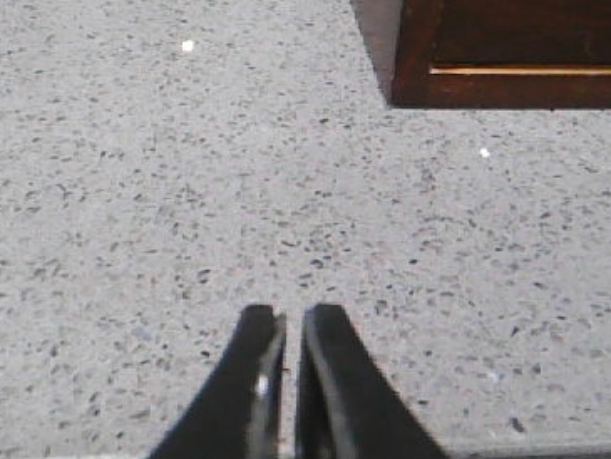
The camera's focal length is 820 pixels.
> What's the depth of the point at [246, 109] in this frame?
23.8 cm
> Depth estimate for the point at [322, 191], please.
21.1 cm
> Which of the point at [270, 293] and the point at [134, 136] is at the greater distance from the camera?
The point at [134, 136]
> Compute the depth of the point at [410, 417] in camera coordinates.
8.1 cm
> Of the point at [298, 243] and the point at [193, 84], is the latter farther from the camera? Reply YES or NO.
YES
